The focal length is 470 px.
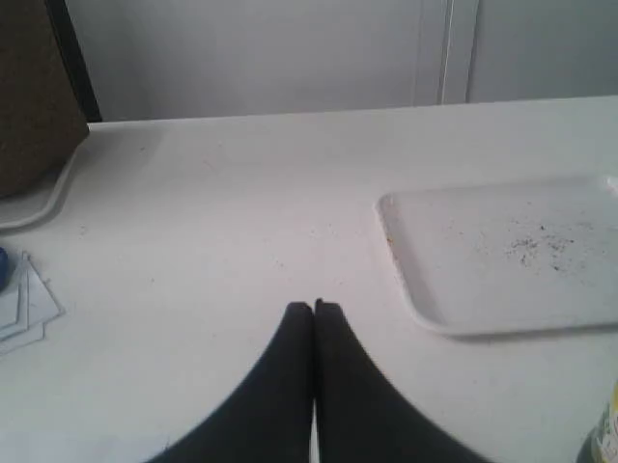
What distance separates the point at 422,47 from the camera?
3.431 feet

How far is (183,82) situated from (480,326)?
3.021ft

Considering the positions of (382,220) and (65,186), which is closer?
(382,220)

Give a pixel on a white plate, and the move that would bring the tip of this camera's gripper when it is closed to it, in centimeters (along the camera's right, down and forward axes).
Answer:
(43, 198), offset (-29.2, -4.5, 40.9)

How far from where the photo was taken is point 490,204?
469 millimetres

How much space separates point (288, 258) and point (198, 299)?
3.38 inches

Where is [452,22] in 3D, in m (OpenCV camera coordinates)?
(0.309, -0.401, 1.023)

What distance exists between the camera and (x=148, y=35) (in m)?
1.02

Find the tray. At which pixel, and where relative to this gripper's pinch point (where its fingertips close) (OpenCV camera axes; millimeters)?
(454, 289), offset (114, 31, 255)

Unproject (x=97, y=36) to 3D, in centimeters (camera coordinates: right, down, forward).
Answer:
(-45.3, -37.5, 103.3)

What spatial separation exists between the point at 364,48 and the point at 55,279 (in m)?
0.83

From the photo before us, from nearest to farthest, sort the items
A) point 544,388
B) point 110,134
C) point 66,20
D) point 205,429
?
point 205,429, point 544,388, point 110,134, point 66,20

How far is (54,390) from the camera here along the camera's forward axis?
317 millimetres

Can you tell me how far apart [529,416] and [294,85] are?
907 millimetres

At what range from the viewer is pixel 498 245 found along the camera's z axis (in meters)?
0.42

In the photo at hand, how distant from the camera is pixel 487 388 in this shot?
0.990ft

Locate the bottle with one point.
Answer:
[604, 438]

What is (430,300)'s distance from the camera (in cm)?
36.7

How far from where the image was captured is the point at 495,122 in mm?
640

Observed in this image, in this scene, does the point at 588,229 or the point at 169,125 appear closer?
the point at 588,229
